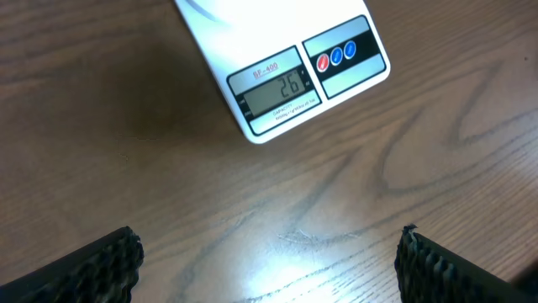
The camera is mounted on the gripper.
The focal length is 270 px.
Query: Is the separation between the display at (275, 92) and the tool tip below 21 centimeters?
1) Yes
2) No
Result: 1
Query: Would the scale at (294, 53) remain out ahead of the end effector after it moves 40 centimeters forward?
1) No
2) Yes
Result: 1
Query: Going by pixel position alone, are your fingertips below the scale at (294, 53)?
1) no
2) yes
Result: 2
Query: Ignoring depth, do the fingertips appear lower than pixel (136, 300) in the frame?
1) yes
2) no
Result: 2
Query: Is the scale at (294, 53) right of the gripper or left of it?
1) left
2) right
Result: 2
